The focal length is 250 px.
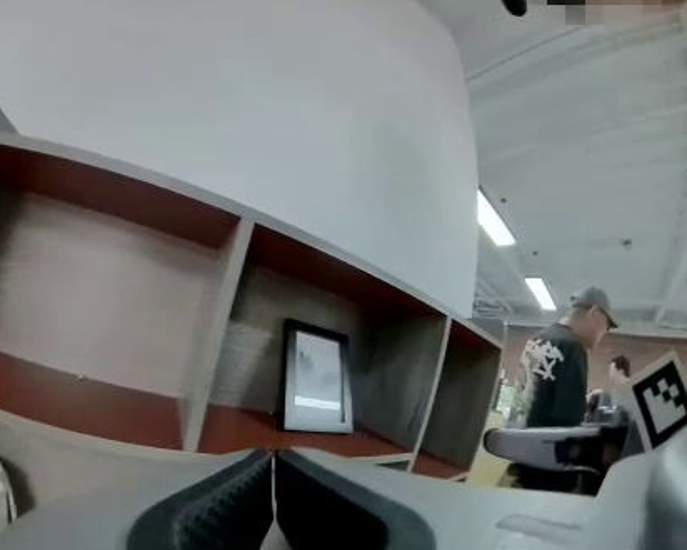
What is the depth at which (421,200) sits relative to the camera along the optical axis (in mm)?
587

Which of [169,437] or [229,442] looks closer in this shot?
[169,437]

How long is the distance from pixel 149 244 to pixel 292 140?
0.893 ft

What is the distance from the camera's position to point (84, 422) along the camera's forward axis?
106 mm

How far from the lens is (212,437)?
18.2 centimetres

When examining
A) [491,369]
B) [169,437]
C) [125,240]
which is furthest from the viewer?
[491,369]

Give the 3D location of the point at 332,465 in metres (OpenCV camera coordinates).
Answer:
(0.000, 0.068, 0.076)

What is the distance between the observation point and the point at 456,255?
0.663 meters

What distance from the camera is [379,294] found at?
350 mm

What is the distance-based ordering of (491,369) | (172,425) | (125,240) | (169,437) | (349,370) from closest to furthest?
(169,437), (172,425), (125,240), (349,370), (491,369)

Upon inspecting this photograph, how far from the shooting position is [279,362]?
0.335 meters

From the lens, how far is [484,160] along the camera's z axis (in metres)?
2.102

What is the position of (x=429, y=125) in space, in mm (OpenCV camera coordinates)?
(243, -404, 673)

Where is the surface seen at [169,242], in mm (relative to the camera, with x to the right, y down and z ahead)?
(-206, -49, 261)

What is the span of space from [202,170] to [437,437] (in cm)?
68.9

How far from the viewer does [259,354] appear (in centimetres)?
31.8

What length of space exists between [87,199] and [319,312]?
339mm

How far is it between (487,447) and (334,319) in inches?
10.67

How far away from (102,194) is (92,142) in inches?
5.05

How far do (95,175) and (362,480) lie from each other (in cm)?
26.8

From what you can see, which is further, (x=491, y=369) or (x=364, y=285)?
(x=491, y=369)

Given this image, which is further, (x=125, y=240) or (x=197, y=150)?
(x=197, y=150)

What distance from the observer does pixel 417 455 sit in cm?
46.9
